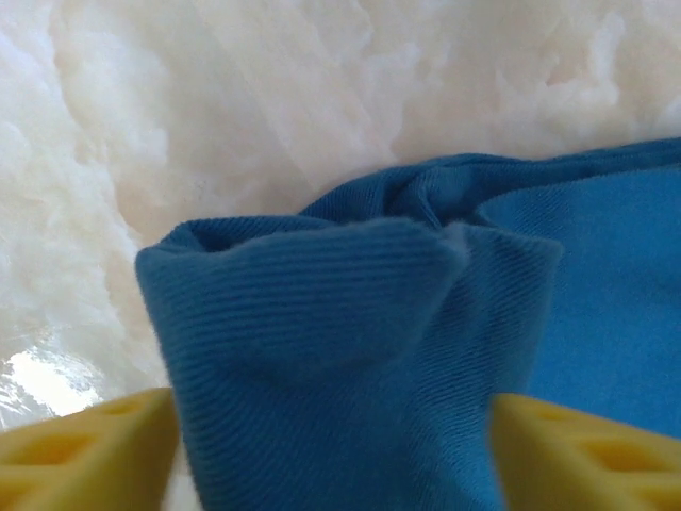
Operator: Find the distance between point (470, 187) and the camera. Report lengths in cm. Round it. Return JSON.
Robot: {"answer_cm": 15}
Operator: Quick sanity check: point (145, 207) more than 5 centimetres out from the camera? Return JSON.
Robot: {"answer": true}
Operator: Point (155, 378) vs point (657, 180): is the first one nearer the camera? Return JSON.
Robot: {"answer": true}
